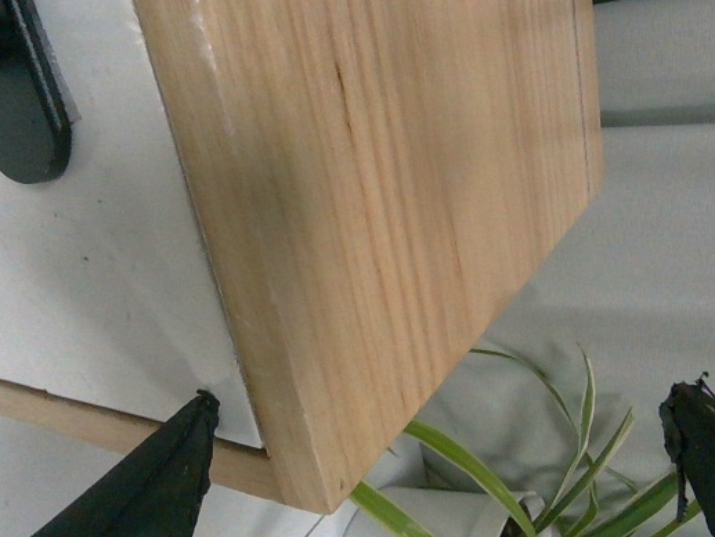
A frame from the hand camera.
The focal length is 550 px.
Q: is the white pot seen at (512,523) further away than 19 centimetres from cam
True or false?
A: True
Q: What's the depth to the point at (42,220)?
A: 10.6 centimetres
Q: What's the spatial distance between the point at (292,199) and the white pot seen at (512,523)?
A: 38.8 centimetres
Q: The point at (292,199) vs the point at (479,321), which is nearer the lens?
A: The point at (292,199)
